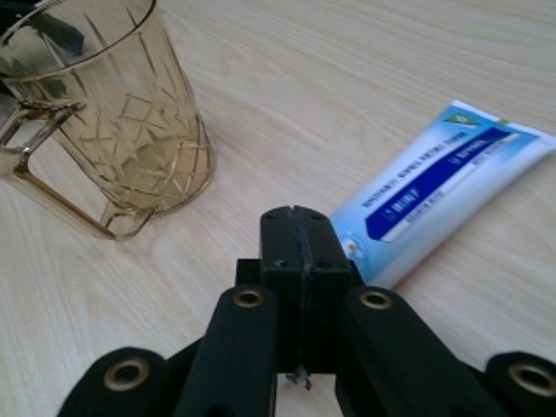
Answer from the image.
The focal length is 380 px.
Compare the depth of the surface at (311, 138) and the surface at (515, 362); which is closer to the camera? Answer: surface at (515, 362)
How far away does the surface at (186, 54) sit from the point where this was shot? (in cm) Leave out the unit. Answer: 32.2
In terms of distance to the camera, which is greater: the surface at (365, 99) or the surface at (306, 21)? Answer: surface at (306, 21)
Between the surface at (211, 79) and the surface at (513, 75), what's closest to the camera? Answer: surface at (513, 75)
